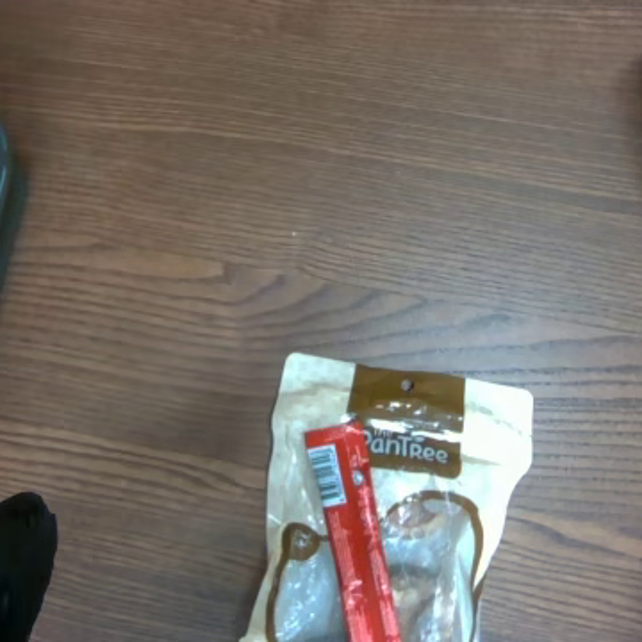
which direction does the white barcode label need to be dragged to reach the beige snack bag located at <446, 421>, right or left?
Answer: Right
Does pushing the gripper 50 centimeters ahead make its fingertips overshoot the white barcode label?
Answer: Yep
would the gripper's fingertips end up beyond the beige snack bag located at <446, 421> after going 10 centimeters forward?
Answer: Nope
